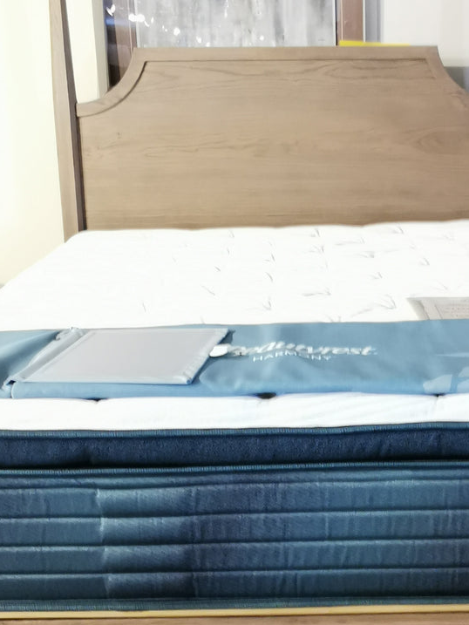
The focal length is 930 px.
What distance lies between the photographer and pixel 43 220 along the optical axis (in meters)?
2.98

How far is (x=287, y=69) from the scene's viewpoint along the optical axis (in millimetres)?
2692

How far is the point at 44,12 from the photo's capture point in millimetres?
2845

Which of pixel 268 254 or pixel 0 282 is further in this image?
pixel 0 282

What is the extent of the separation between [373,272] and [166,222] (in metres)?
0.95

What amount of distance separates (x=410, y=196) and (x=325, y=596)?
1703 millimetres

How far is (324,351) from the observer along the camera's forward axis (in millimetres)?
1337

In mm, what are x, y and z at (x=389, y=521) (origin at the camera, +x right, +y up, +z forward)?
(196, -265, 1155)

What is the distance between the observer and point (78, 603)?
122 cm

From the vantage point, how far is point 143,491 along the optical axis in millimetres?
1172

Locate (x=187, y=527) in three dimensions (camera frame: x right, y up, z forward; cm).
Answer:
(-6, -27, 117)

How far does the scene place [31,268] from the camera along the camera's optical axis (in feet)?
6.78

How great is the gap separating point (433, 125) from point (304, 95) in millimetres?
380

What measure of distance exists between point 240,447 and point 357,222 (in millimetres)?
1643

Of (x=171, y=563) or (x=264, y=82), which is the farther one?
(x=264, y=82)

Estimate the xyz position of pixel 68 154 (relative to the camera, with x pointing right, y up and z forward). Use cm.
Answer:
(-47, 45, 273)

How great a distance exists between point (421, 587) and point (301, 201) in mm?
1684

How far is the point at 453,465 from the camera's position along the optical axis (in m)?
1.15

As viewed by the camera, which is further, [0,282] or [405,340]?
[0,282]

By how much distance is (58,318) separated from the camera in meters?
1.60

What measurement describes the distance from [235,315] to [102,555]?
1.84ft

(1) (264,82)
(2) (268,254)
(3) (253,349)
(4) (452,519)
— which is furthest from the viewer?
(1) (264,82)

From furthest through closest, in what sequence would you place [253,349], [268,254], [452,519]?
[268,254], [253,349], [452,519]
